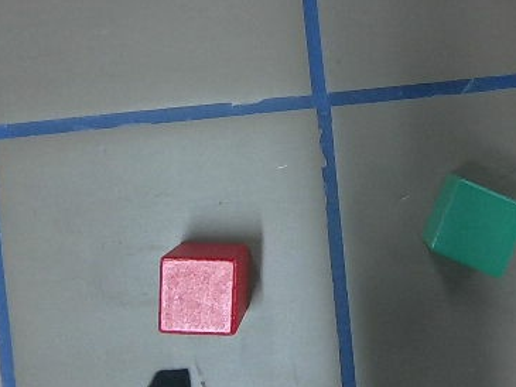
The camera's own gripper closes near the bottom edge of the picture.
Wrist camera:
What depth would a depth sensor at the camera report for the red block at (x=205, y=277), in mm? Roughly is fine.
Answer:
Somewhere near 410mm.
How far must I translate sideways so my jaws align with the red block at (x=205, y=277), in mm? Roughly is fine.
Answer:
Best guess: 96mm to the left.
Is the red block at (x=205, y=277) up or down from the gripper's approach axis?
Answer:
Go down.
